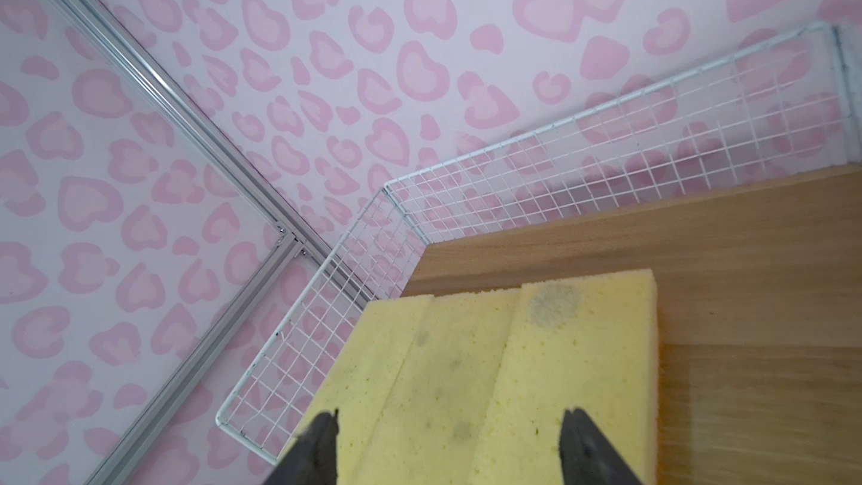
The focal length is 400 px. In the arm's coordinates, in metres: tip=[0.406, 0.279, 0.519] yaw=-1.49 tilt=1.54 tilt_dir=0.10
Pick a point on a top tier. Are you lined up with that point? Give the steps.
Top tier: at (807, 341)
Spot straight below the gripper: below the image
Offset right in the image ≈ 0.097 m
Offset up in the image ≈ 0.051 m
Image right, in the arm's axes = (cos(yaw), sin(yaw)) = (cos(-1.49), sin(-1.49)) = (0.081, -0.997)
Image up, in the arm's axes = (-sin(yaw), cos(yaw)) = (0.997, 0.081)
Move = offset right × image right + offset up × image up = 0.097 × (0.081, -0.997) + 0.051 × (0.997, 0.081) = (0.059, -0.093) m
Goal = tip + move = (0.406, 0.279) + (0.059, -0.093) = (0.465, 0.186) m
Distance to move = √(0.059² + (-0.093)²) = 0.110 m
Lined up (within 0.02 m)? 0.110 ≥ 0.02, so no
